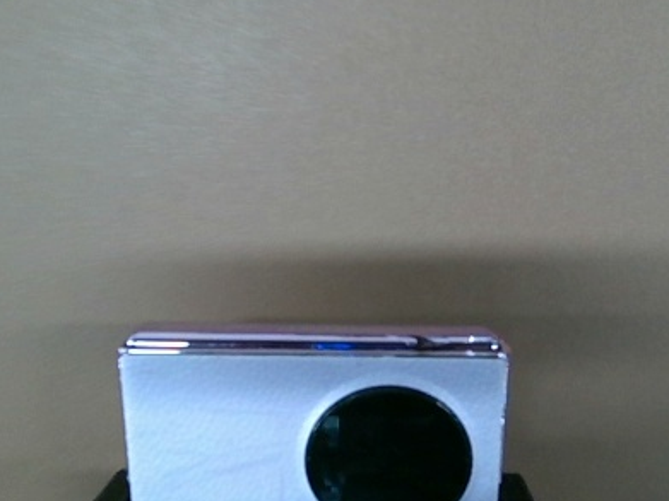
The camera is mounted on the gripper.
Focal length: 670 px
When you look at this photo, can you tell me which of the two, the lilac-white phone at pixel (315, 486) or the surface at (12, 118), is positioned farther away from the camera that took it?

the surface at (12, 118)

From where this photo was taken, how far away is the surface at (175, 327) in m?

~0.130 m

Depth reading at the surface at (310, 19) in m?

~0.170 m

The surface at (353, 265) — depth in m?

~0.177 m

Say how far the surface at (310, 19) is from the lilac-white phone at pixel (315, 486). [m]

~0.113 m

